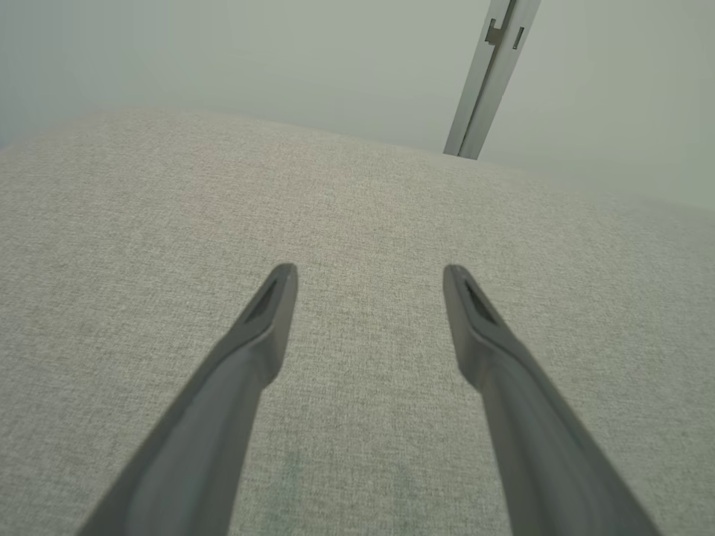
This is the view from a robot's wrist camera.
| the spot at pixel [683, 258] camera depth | 33 centimetres |
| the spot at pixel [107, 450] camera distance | 15 centimetres |
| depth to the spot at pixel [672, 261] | 32 centimetres |
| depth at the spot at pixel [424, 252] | 27 centimetres |
